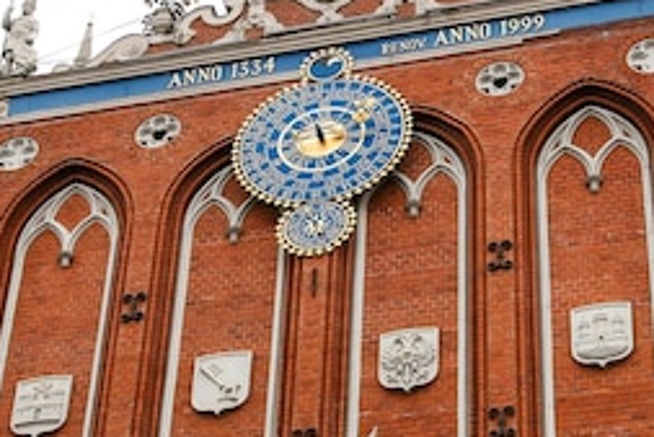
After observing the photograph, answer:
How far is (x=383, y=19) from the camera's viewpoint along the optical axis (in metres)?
16.9

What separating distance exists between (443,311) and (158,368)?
228 cm

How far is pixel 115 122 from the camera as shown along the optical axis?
1713 cm

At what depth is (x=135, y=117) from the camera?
56.1ft

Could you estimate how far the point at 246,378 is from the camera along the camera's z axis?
590 inches

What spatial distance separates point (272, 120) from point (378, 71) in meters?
1.00

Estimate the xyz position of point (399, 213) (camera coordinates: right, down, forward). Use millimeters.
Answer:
(580, -41, 15747)

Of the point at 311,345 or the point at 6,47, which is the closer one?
the point at 311,345

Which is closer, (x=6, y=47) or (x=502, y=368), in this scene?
(x=502, y=368)

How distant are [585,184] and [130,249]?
12.3 ft

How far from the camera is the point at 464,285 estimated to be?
15041mm

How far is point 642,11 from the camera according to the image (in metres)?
16.3

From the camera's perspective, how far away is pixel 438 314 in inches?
588

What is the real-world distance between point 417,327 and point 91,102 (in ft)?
13.6

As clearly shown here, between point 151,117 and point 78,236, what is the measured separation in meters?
1.26

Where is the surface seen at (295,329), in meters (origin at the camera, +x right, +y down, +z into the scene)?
(-0.24, 0.86, 15.14)

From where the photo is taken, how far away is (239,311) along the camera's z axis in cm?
1553

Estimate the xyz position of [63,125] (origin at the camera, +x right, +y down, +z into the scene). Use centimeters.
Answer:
(-230, -81, 1727)

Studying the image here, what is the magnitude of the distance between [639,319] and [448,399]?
152cm

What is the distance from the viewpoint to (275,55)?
17.1 metres
